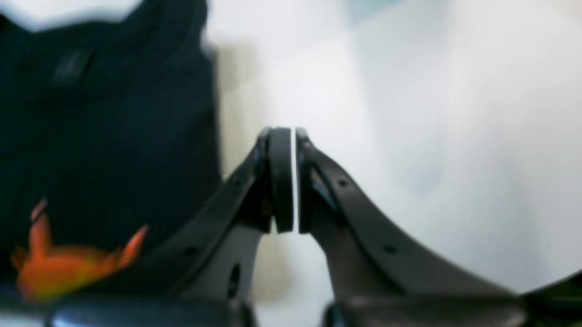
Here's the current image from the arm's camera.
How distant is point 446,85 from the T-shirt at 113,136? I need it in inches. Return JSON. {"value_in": 12.5}
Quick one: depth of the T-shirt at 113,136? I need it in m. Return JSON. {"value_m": 0.210}
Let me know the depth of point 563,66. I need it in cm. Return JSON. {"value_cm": 28.0}
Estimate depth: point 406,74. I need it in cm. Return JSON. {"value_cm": 25.3}
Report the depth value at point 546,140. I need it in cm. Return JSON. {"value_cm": 24.8}
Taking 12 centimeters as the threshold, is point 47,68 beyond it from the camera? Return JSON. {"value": true}
